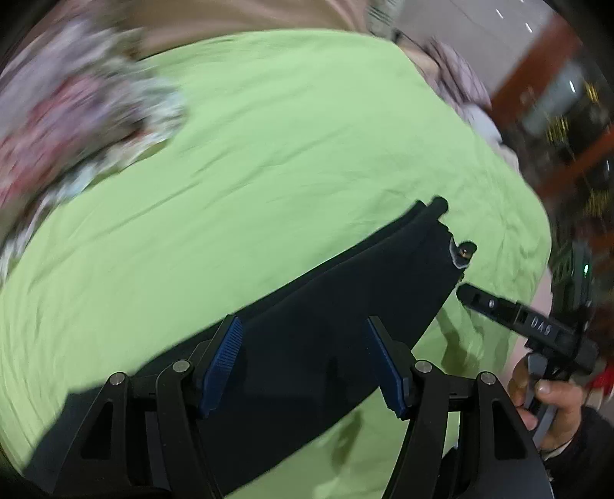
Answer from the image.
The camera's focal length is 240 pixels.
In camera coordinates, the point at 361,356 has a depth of 185 mm.
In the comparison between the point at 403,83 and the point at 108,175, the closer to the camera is the point at 108,175.
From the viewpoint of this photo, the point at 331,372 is 177 mm away.
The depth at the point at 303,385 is 169 mm.
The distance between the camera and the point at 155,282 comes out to 183 mm.
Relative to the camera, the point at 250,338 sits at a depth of 173 mm.
